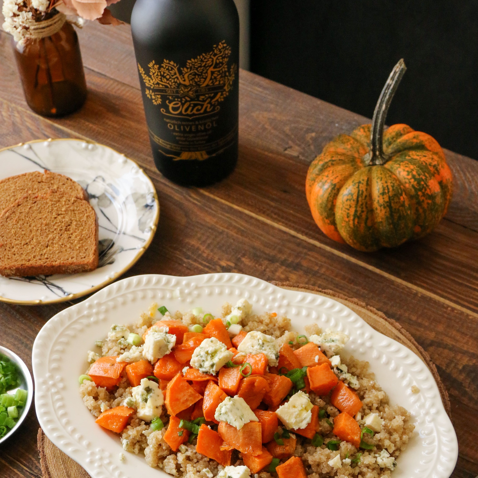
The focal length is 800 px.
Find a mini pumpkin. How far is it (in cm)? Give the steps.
Position in the image: (380, 181)
Edge pixels: (337, 240), (416, 131)
Span in the image = sqrt((416 - 337)^2 + (240 - 131)^2) = 135 px
Actual span ≈ 9.9 cm
Depth = focal length * actual span / span in the image = 800 * 9.9 / 135 = 58.7 cm
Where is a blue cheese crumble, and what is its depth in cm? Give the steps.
Position in the image: (211, 356)
Edge pixels: (190, 365), (227, 348)
Span in the image = sqrt((227 - 190)^2 + (365 - 348)^2) = 41 px
Actual span ≈ 2.6 cm
Depth = focal length * actual span / span in the image = 800 * 2.6 / 41 = 50.7 cm
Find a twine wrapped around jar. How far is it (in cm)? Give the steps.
Position in the image: (47, 27)
Edge pixels: (29, 35), (66, 17)
Span in the image = sqrt((66 - 29)^2 + (35 - 17)^2) = 41 px
Actual span ≈ 3.4 cm
Depth = focal length * actual span / span in the image = 800 * 3.4 / 41 = 66.3 cm
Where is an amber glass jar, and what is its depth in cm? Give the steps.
Position in the image: (52, 73)
Edge pixels: (49, 37), (57, 116)
Span in the image = sqrt((57 - 49)^2 + (116 - 37)^2) = 79 px
Actual span ≈ 7.0 cm
Depth = focal length * actual span / span in the image = 800 * 7.0 / 79 = 70.9 cm
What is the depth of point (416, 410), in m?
0.513
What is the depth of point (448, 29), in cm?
92.0
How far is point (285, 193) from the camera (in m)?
0.675
